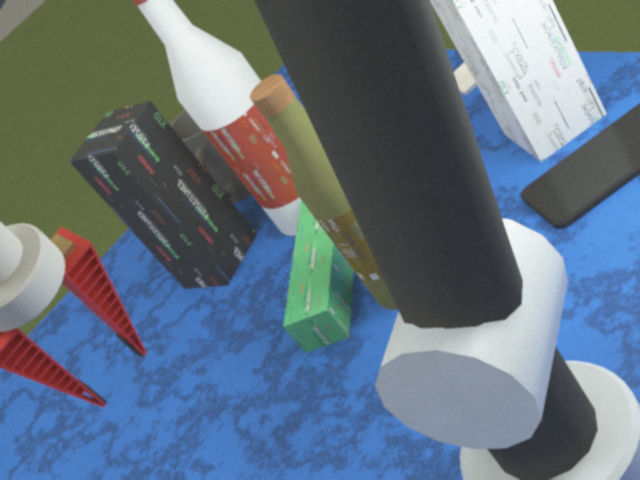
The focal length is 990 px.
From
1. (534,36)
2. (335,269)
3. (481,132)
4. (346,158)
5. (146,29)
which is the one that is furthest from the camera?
(146,29)

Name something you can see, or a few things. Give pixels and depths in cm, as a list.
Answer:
- box [317, 288]: 87.6 cm

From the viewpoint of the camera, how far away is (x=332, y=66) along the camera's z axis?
0.419 meters

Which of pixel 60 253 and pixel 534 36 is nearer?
pixel 60 253

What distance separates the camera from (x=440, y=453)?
2.363ft

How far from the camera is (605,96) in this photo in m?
0.917

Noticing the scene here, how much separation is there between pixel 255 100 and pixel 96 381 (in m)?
0.428

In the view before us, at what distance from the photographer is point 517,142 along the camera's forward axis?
36.69 inches

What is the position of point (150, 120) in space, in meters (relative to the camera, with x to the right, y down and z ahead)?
(-0.166, -0.117, 0.969)

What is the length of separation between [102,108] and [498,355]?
3324 millimetres

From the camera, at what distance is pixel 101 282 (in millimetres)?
703

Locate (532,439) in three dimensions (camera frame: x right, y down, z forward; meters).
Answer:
(0.127, 0.119, 0.589)

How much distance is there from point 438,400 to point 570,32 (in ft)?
6.363

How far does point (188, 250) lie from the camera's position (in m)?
1.010

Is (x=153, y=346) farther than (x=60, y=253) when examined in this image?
Yes

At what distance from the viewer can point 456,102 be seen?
1.512 feet

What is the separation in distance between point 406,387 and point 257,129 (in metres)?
0.456

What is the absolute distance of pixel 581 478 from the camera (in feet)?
1.968
